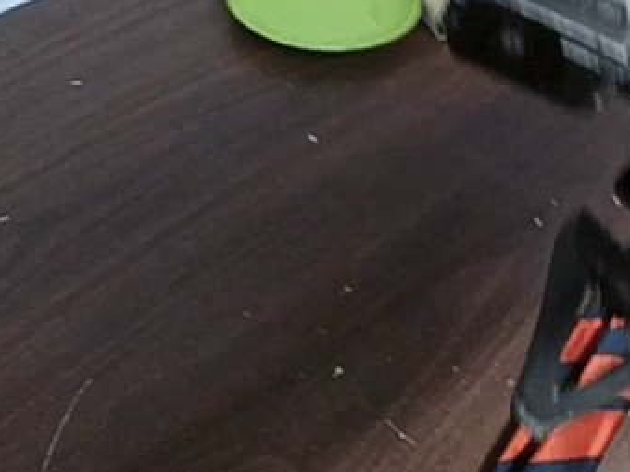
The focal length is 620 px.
the spot at pixel (527, 6) depth from viewpoint - 0.161 metres
lens-to-spot at pixel (623, 145) distance - 0.417 metres
the spot at pixel (404, 447) depth (from camera) - 0.284 metres
